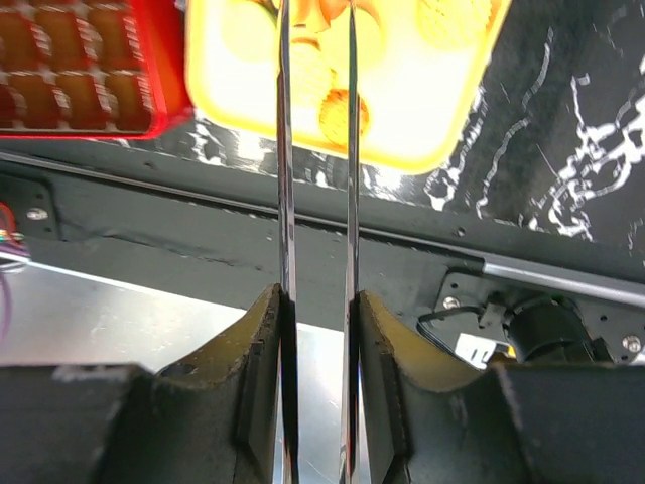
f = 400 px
depth to the spot at x=386, y=452 ... 2.4 inches
the spot at x=303, y=296 depth (from camera) ... 16.4 inches
farther item, the spot at x=495, y=284 vs the spot at x=6, y=305 ... the spot at x=6, y=305
closer to viewer the spot at x=514, y=28 vs the spot at x=341, y=220 ... the spot at x=514, y=28
